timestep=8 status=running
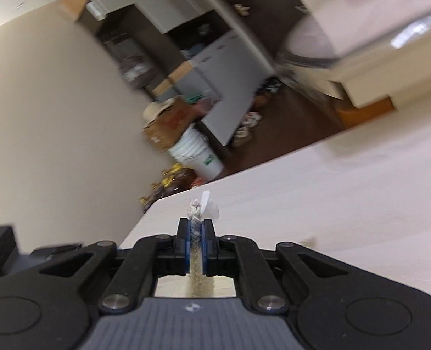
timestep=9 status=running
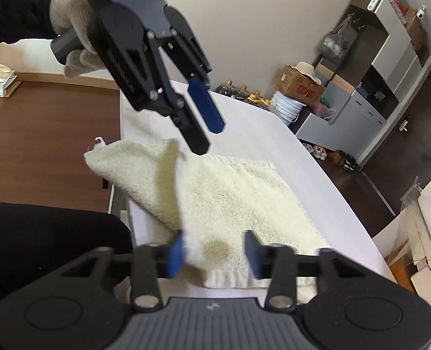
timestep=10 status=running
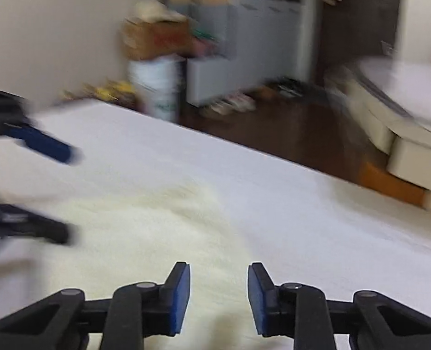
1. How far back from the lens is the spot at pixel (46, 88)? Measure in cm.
Approximately 177 centimeters.
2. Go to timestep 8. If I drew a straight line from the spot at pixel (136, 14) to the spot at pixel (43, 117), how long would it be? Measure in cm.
Approximately 136 centimeters.
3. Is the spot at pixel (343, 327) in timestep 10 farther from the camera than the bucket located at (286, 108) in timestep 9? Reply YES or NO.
NO.
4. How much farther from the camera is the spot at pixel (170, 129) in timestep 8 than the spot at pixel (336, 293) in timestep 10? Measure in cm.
188 centimeters.
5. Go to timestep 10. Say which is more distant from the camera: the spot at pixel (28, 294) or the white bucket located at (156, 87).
The white bucket located at (156, 87).
